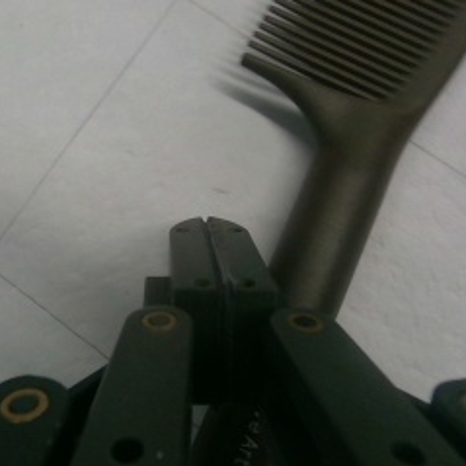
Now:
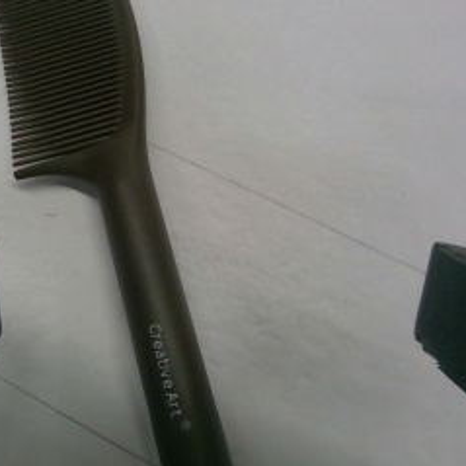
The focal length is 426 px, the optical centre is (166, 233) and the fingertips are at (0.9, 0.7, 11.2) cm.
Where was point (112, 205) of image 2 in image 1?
[322, 177]
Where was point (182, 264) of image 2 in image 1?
[383, 277]
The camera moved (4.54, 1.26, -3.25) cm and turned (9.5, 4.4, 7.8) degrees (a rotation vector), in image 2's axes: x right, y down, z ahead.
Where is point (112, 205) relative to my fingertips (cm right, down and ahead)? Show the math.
Same point in image 1: (322, 177)
Lens distortion: small
Without the rotation = (322, 177) rotated by (-9.5, -4.4, -7.8) degrees = (280, 231)
Disparity in x = 280 - 112 = 168 px
Pixels from centre = 280 - 166 = 114 px
Depth = (focal length * move right - pixels from centre * move ahead) / disparity = (426 * 4.54 - 114 * (-3.25)) / 168 = (1934.04 - (-370.5)) / 168 = 2304.54 / 168 = 13.7 cm
Right of the camera = (x - centre x) * depth / focal length = (112 - 166) * 13.7 / 426 = -1.7 cm
Down from the camera = (y - centre y) * depth / focal length = (205 - 233) * 13.7 / 426 = -0.9 cm
Offset = (right, down, depth) - fingertips = (-1.7, -0.9, 13.7) - (0.9, 0.7, 11.2) = (-2.6, -1.6, 2.5) cm
If I closed now, would that point be between the fingertips? no
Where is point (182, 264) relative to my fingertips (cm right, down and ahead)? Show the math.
Same point in image 1: (383, 277)
Lens distortion: small
Without the rotation = (383, 277) rotated by (-9.5, -4.4, -7.8) degrees = (357, 319)
Disparity in x = 357 - 182 = 175 px
Pixels from centre = 357 - 166 = 191 px
Depth = (focal length * move right - pixels from centre * move ahead) / disparity = (426 * 4.54 - 191 * (-3.25)) / 175 = (1934.04 - (-620.75)) / 175 = 2554.79 / 175 = 14.6 cm
Right of the camera = (x - centre x) * depth / focal length = (182 - 166) * 14.6 / 426 = 0.5 cm
Down from the camera = (y - centre y) * depth / focal length = (264 - 233) * 14.6 / 426 = 1.1 cm
Offset = (right, down, depth) - fingertips = (0.5, 1.1, 14.6) - (0.9, 0.7, 11.2) = (-0.4, 0.4, 3.4) cm
If I closed now, would that point be between the fingertips? no
